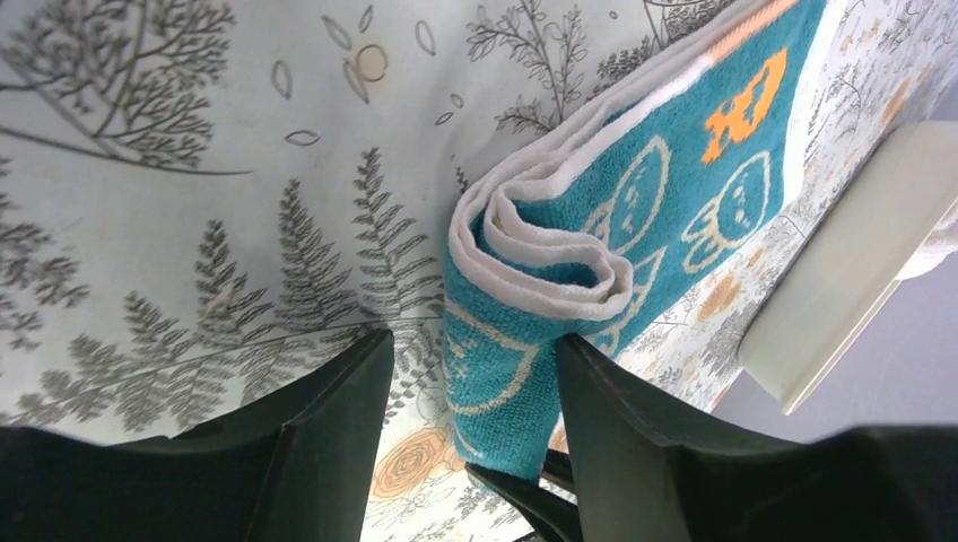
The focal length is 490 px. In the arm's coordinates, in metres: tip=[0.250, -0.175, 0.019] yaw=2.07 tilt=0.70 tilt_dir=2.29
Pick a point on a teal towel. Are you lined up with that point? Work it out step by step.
Teal towel: pixel (610, 213)
Spot straight below the gripper: (472, 339)
Offset right in the image ≈ 0.061 m
Offset up in the image ≈ 0.019 m
Image right, in the arm's axes = (cos(yaw), sin(yaw)) = (cos(2.07), sin(2.07)) = (-0.479, 0.878)
Image up, in the arm's axes = (-sin(yaw), cos(yaw)) = (-0.878, -0.479)
Move = offset right · image right + offset up · image up = 0.061 · (-0.479, 0.878) + 0.019 · (-0.878, -0.479) = (-0.046, 0.044) m
Goal = tip + move = (0.250, -0.175) + (-0.046, 0.044) = (0.204, -0.131) m
Length of the move = √((-0.046)² + 0.044²) = 0.064 m
Lined up (within 0.02 m)? 0.064 ≥ 0.02, so no
